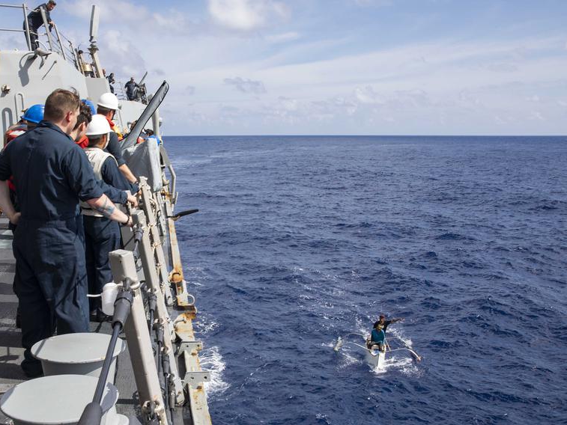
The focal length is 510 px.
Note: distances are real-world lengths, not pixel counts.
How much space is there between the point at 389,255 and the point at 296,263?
627 centimetres

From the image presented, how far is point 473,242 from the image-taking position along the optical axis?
3516cm

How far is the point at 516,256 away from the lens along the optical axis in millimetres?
31907

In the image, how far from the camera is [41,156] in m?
3.40

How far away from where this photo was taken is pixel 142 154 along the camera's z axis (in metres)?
6.03

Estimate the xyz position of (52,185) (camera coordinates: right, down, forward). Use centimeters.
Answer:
(-157, -19, 344)

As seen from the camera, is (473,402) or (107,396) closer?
(107,396)

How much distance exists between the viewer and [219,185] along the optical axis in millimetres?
60847

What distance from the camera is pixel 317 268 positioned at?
1089 inches

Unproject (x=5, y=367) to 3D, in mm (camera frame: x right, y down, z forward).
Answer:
(-2301, 1281, 4192)

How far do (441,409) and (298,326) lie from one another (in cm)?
646

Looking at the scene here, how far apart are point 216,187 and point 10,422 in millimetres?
55439

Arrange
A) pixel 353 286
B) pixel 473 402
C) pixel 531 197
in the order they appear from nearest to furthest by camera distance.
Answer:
pixel 473 402
pixel 353 286
pixel 531 197

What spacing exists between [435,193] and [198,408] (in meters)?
57.9

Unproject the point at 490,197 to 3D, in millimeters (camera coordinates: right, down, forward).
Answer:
(22430, -1667, 56707)

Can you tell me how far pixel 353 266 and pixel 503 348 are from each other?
9882 mm

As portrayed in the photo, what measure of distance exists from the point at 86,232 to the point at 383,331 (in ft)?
46.9

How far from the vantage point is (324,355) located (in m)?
18.3

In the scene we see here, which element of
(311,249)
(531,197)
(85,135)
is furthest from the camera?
(531,197)

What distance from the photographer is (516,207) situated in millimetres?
50327

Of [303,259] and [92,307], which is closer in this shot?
[92,307]

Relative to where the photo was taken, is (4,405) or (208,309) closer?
(4,405)

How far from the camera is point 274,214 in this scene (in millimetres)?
43311
